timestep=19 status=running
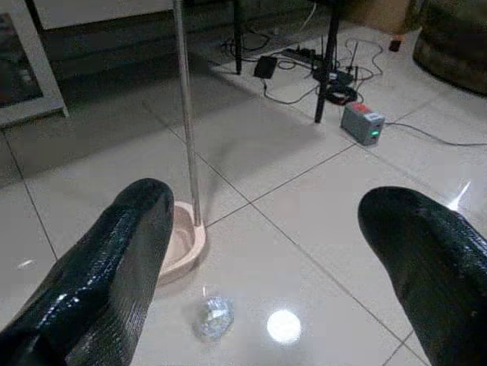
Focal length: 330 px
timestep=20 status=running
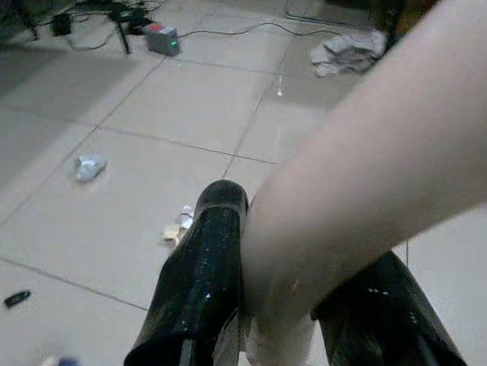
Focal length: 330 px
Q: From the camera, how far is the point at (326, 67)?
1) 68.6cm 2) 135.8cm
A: 2) 135.8cm
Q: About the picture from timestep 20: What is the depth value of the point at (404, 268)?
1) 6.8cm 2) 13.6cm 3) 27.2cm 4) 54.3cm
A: 1) 6.8cm
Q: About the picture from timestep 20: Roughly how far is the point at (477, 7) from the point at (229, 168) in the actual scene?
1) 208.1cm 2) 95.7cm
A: 2) 95.7cm
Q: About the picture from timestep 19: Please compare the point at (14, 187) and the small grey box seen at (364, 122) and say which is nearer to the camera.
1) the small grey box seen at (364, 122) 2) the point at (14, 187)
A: 2) the point at (14, 187)
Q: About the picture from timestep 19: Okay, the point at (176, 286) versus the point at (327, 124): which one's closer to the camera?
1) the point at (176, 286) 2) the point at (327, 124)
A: 1) the point at (176, 286)
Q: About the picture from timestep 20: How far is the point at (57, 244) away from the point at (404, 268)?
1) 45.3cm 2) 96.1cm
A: 2) 96.1cm
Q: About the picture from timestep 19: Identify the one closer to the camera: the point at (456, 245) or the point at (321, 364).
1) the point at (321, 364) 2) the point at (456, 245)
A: 2) the point at (456, 245)
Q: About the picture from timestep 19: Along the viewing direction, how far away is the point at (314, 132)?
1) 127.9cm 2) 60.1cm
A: 1) 127.9cm
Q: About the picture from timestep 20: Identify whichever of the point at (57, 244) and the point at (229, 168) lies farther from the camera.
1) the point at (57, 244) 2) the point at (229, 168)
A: 2) the point at (229, 168)
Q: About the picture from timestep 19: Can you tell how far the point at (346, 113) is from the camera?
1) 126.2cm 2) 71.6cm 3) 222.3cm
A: 1) 126.2cm
